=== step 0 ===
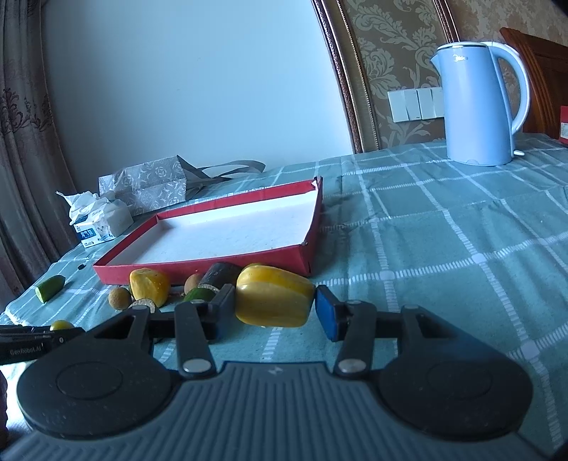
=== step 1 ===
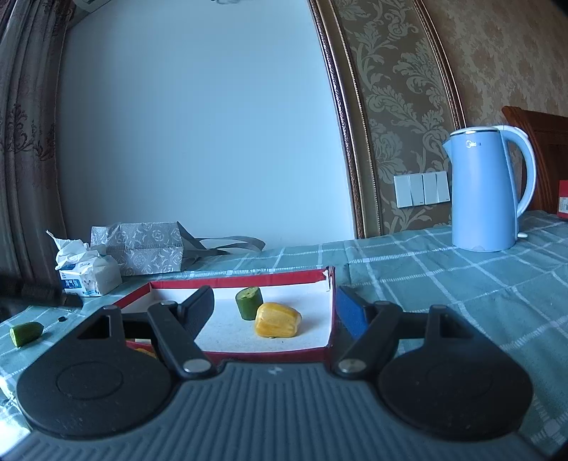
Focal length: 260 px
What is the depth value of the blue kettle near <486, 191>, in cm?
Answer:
36.1 cm.
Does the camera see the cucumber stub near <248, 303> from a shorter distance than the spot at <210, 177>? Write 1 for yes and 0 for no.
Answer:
1
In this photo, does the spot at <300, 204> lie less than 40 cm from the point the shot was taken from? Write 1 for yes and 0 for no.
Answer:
0
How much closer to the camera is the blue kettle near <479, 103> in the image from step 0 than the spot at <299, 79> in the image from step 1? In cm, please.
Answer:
40.8 cm.
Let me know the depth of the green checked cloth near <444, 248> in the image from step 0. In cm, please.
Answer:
21.1 cm.
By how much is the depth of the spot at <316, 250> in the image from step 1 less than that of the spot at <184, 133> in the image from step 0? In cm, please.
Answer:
24.4 cm.
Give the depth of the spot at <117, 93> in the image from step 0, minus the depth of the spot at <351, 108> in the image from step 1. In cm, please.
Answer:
16.0 cm.
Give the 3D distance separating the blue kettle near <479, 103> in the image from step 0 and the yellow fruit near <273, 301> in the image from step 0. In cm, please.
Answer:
47.9 cm.
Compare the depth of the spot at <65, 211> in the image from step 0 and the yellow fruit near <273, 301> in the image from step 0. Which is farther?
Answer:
The spot at <65, 211> in the image from step 0.
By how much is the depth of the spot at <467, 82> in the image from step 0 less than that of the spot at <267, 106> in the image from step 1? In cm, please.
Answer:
44.4 cm.
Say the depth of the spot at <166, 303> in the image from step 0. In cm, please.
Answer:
25.5 cm.
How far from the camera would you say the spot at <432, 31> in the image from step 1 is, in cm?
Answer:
56.2 cm.
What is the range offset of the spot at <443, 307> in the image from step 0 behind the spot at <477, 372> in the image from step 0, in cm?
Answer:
11.2 cm.
